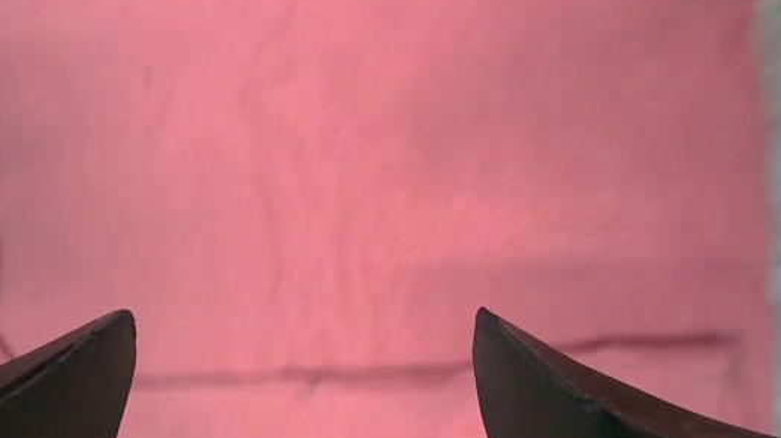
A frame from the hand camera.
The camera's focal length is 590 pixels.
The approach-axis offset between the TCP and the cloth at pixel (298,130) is 13.9 centimetres.
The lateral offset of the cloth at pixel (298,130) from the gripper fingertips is 0.6 centimetres left.
